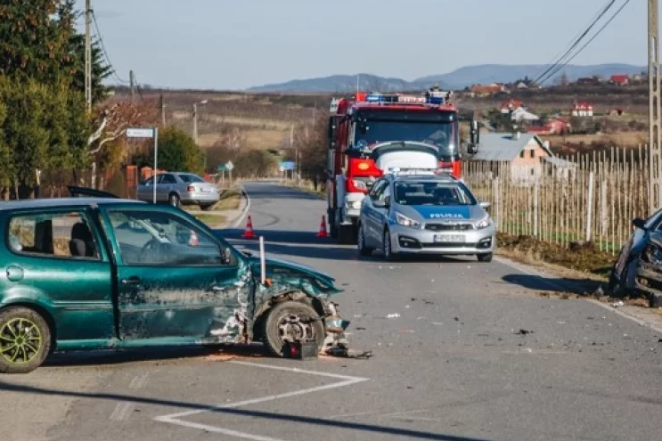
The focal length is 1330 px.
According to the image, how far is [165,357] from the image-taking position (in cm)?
1294

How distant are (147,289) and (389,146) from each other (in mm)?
18689

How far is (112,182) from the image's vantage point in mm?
49678

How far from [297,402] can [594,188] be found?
92.4 feet

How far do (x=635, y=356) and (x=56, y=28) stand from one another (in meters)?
36.0

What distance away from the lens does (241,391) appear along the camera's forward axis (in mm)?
10942

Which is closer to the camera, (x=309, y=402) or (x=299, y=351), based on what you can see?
(x=309, y=402)

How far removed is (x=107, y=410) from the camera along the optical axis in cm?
1012

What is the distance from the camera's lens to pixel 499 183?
40.5m

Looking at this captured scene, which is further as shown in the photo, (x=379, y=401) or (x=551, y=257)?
(x=551, y=257)

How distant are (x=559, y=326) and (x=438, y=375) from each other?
4307mm

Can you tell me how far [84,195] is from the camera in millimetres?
13718

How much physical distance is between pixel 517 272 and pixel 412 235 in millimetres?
2240

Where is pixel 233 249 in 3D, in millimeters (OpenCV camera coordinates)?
(-924, 280, 12616)

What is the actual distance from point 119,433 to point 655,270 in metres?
10.5

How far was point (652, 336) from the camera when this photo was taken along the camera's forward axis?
15.0m

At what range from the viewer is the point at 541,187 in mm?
42302

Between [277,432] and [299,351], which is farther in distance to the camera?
[299,351]

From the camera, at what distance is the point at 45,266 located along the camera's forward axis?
38.3ft

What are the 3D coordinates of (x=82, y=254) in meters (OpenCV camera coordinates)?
(-2.25, 0.31, 11.99)

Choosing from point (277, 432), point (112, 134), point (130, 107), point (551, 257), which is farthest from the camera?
point (130, 107)

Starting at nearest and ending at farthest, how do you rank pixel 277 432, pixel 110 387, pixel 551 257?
pixel 277 432, pixel 110 387, pixel 551 257

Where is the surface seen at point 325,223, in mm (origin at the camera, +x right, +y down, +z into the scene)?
(-146, 73, 36064)
